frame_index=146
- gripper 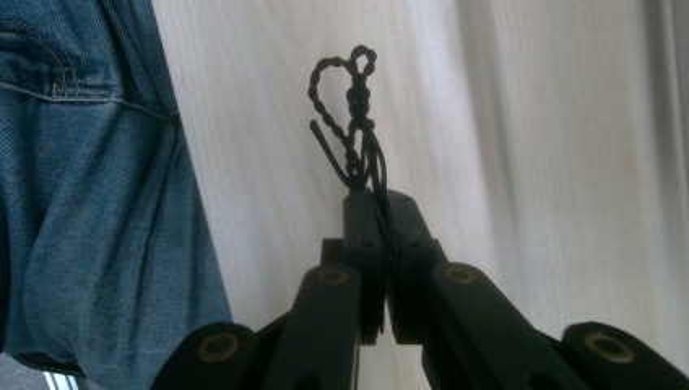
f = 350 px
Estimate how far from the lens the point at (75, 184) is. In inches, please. 7.7
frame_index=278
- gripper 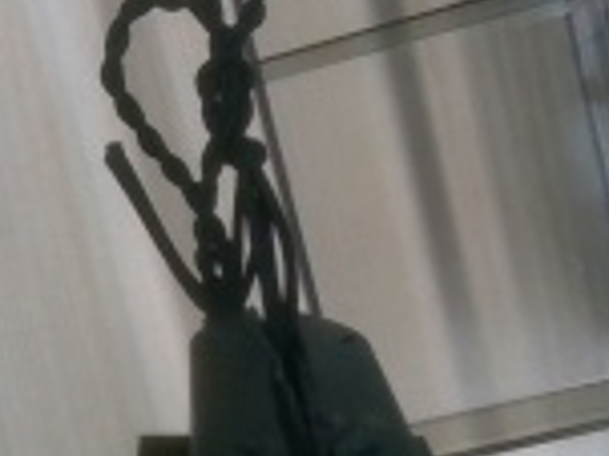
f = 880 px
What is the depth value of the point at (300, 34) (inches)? 9.2
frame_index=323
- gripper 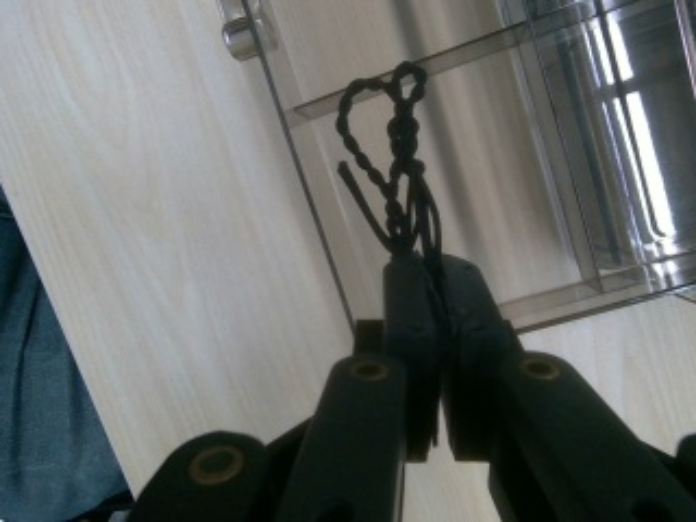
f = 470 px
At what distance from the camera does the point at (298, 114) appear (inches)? 8.1
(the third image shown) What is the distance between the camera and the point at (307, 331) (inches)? 8.8
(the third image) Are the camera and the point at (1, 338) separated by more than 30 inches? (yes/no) no
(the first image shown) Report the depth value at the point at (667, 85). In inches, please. 5.5
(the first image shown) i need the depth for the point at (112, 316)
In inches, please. 8.2
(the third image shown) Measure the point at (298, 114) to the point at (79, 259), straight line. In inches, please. 4.9
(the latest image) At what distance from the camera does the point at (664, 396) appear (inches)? 8.3
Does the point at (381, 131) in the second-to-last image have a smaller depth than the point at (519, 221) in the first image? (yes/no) no
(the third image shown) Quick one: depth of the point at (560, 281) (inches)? 8.0
